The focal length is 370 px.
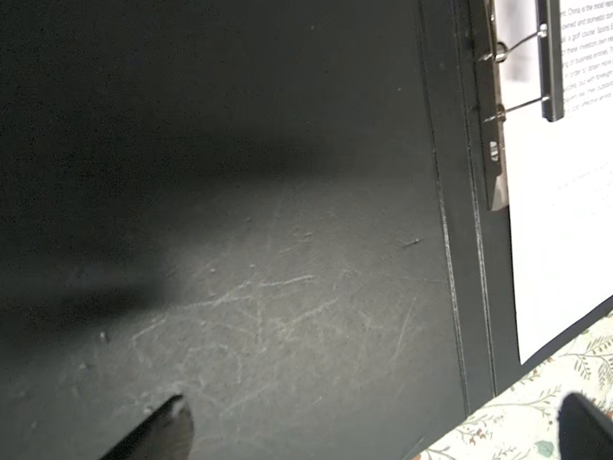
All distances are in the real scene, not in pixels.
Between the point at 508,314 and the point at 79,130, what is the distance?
0.20 metres

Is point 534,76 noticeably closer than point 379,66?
No

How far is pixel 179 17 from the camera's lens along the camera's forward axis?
0.11 meters

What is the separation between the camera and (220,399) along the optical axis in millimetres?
148

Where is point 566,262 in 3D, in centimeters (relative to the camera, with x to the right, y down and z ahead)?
(15.2, 1.8, 19.6)

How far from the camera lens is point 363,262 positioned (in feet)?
0.50

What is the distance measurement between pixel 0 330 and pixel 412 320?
0.14 metres

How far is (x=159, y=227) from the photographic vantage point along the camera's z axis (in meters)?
0.13

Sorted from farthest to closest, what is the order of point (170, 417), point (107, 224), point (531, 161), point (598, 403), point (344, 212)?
point (598, 403)
point (531, 161)
point (344, 212)
point (107, 224)
point (170, 417)

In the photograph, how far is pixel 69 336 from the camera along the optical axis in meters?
0.13

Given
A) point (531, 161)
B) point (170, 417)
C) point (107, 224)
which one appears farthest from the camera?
point (531, 161)

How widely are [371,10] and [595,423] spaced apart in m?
0.13

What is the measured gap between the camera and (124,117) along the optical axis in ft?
0.38

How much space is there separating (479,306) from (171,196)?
148 millimetres

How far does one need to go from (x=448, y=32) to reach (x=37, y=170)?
143 mm

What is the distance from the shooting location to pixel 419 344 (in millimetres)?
173

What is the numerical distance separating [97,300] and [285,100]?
0.08m

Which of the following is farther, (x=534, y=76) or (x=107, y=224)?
(x=534, y=76)

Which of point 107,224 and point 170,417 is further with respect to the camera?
point 107,224

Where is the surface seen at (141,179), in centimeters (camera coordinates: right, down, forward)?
(-4.7, -1.5, 12.1)

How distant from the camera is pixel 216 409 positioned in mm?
149

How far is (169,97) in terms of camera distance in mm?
118

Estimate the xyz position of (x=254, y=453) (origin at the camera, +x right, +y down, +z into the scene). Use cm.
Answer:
(-1.8, 8.1, 15.9)
